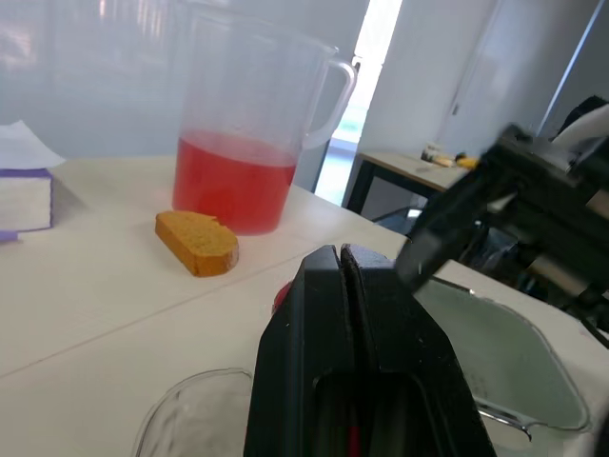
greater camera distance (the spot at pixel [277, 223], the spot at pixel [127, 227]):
spot at pixel [277, 223]
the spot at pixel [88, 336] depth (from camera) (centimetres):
28
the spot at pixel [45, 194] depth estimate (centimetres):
38
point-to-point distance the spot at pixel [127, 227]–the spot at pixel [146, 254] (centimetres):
6
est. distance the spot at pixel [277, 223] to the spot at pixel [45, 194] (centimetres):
29
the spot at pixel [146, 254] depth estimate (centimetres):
40
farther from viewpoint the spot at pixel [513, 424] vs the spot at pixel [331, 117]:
spot at pixel [331, 117]
